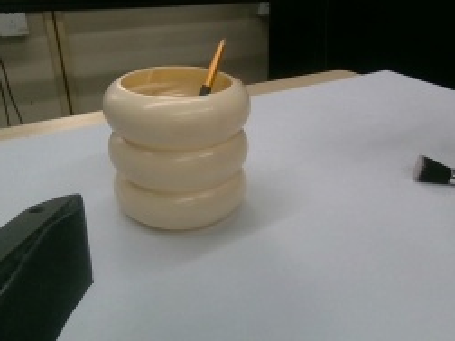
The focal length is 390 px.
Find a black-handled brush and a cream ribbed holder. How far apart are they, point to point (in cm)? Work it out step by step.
Black-handled brush: at (432, 172), depth ≈ 35.3 cm
Cream ribbed holder: at (177, 147), depth ≈ 24.9 cm
Gap across the image ≈ 21.6 cm
Depth gap = 35.3 − 24.9 = 10.4 cm
Total distance = √(gap across the image² + depth gap²) = √(21.6² + 10.4²) = 24.0 cm
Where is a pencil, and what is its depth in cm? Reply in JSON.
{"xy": [217, 55], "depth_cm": 29.4}
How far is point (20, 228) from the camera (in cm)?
7.2
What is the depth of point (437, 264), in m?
0.26
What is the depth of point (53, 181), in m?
0.34
